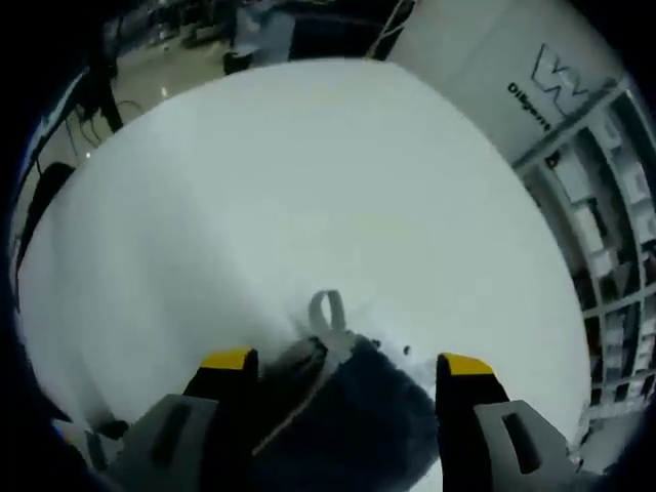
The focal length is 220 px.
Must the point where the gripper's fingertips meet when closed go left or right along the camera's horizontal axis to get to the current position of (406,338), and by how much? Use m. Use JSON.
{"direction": "right", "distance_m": 0.051}

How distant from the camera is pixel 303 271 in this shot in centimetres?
18.8

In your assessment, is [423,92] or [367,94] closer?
[367,94]

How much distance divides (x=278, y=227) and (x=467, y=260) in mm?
233

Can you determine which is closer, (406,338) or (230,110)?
(406,338)

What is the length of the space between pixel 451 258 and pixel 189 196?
305 mm

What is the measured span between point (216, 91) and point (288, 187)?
0.251 m

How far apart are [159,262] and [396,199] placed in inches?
10.37

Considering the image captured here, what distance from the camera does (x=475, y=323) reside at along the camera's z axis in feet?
0.735

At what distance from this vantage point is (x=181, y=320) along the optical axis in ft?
0.466

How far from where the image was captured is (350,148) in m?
0.256

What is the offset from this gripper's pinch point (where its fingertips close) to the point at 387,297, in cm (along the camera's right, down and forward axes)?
(3.2, -1.5, 7.5)

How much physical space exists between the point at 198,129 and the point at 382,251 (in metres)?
0.282

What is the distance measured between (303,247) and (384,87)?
41.5 centimetres

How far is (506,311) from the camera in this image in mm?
250

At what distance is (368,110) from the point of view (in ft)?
0.993

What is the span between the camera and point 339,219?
0.215 m

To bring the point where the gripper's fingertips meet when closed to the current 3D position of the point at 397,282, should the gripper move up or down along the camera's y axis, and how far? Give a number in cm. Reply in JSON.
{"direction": "up", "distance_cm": 2.9}

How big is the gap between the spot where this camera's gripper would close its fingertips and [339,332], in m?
0.050

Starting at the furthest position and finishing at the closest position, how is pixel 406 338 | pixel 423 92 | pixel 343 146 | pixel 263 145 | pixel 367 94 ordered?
pixel 423 92, pixel 367 94, pixel 343 146, pixel 263 145, pixel 406 338

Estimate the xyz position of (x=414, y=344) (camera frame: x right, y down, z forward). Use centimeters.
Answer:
(7.1, 8.8, 19.4)

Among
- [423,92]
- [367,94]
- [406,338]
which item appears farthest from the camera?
[423,92]

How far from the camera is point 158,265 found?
0.148m

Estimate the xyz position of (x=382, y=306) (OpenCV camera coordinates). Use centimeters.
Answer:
(3.8, 4.8, 19.8)

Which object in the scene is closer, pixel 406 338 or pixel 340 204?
pixel 406 338

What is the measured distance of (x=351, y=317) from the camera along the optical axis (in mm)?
186

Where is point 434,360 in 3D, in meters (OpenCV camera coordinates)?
(0.095, 0.108, 0.193)
